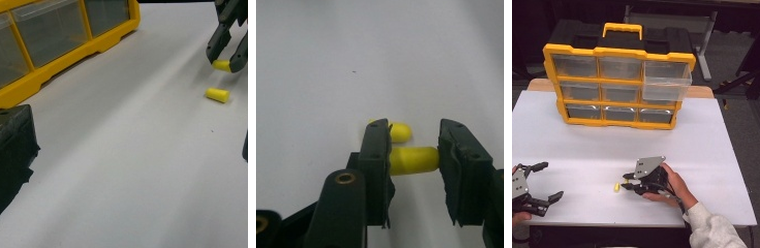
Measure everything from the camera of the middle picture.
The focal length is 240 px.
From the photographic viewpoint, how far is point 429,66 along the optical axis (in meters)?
0.173

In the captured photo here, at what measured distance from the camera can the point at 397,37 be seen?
187 mm

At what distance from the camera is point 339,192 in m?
0.063

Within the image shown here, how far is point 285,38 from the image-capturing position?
0.180 metres

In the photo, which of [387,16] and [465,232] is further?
[387,16]

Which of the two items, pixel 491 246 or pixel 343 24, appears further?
pixel 343 24

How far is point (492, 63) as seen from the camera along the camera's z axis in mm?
177

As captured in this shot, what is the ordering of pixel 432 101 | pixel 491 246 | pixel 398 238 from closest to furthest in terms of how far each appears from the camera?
pixel 491 246 < pixel 398 238 < pixel 432 101

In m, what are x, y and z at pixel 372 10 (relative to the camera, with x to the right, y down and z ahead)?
(-0.006, -0.095, 0.202)

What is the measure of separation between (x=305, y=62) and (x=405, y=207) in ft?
0.380

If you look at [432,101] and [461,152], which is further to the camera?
[432,101]

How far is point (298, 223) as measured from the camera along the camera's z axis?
0.064 metres

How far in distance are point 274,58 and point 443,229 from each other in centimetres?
15.1

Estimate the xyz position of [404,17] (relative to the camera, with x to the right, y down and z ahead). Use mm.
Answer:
(21, -89, 200)

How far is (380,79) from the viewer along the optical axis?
164mm

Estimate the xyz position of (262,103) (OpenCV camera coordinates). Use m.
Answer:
(-0.071, -0.012, 0.150)

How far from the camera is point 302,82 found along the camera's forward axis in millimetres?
160

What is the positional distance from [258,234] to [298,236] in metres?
0.012

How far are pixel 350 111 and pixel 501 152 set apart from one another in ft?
0.309

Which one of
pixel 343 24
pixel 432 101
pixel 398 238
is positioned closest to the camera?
pixel 398 238

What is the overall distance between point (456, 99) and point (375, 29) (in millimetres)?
86

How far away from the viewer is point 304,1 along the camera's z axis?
20.3 centimetres

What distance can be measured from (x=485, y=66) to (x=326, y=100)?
0.118 metres
